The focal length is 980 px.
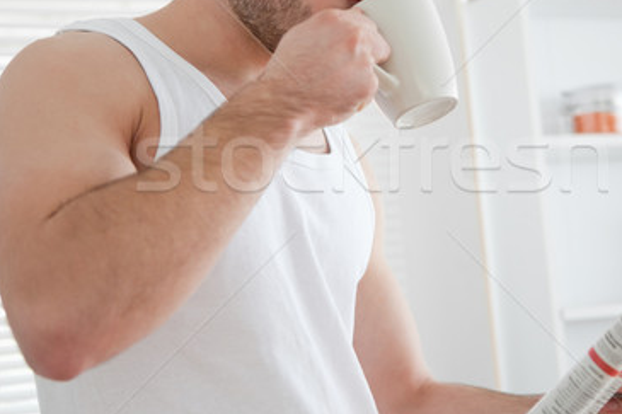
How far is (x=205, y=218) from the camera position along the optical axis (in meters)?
0.69

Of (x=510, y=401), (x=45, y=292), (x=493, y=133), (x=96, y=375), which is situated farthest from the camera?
(x=493, y=133)

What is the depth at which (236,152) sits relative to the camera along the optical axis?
27.7 inches

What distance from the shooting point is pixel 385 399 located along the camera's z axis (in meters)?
1.10

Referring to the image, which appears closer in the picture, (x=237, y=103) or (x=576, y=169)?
(x=237, y=103)

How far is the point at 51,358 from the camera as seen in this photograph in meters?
0.67

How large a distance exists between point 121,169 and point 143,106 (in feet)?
0.37

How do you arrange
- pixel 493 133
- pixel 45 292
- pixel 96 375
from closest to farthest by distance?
pixel 45 292 < pixel 96 375 < pixel 493 133

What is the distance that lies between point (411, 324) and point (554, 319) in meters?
0.83

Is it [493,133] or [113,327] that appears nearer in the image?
[113,327]

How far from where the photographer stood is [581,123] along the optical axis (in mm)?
2056

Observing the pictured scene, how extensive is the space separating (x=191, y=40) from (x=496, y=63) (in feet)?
3.85

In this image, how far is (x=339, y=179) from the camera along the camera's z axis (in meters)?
1.00

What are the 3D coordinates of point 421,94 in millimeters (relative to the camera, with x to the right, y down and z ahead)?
(102, -103, 895)

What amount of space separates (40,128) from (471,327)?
1.46 metres

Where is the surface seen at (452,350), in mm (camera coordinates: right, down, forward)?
(301, 304, 2090)

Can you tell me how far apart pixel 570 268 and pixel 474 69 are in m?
0.51

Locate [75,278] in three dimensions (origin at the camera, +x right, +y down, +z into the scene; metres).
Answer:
(-0.15, 0.05, 0.66)

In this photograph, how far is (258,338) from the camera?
850 millimetres

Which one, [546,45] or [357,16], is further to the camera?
[546,45]

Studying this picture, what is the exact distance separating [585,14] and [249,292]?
1.61 meters

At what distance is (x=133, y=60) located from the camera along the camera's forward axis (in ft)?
2.81

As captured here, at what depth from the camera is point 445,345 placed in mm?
2090
